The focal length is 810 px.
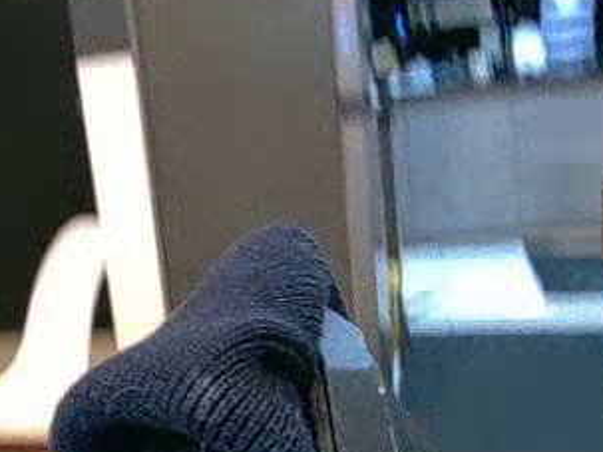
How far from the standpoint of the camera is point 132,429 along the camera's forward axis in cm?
7.8

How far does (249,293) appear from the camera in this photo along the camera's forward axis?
94mm

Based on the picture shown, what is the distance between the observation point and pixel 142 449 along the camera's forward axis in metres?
0.08

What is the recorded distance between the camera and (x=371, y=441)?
7.8 cm

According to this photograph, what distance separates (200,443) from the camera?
7.3 cm
